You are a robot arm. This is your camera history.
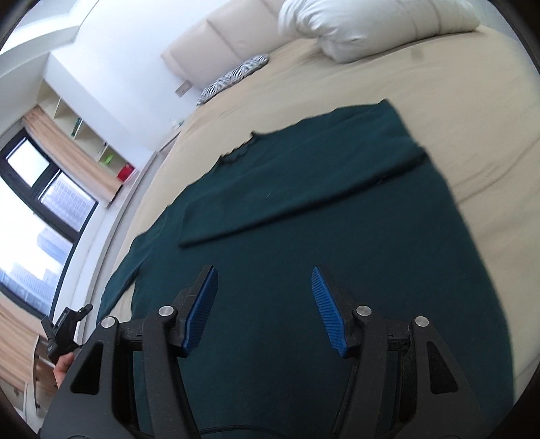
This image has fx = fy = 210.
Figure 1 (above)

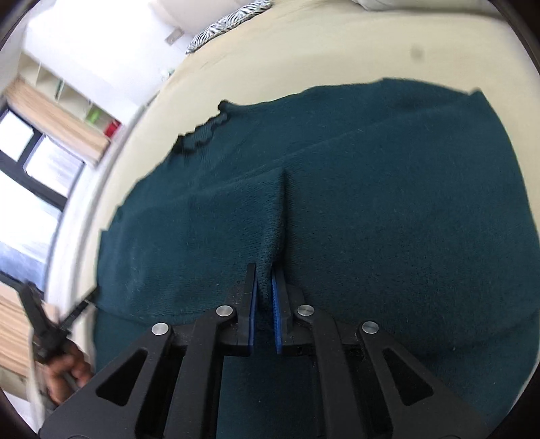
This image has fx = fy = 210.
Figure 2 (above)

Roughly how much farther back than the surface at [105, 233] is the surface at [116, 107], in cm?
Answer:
About 102.3 centimetres
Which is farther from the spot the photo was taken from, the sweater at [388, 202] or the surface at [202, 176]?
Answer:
The surface at [202, 176]
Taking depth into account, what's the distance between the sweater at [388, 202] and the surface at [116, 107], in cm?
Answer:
About 213.9 centimetres
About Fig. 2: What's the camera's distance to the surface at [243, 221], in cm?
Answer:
About 14.3 centimetres
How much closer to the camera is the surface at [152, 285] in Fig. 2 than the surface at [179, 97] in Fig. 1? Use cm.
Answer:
140.6 centimetres
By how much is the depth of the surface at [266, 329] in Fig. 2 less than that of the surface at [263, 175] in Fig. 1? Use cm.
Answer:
17.3 centimetres
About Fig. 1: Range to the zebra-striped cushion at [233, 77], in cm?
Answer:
About 108.7 centimetres
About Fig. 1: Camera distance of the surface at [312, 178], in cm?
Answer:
About 23.3 centimetres
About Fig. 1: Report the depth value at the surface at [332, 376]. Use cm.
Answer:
About 11.5 centimetres
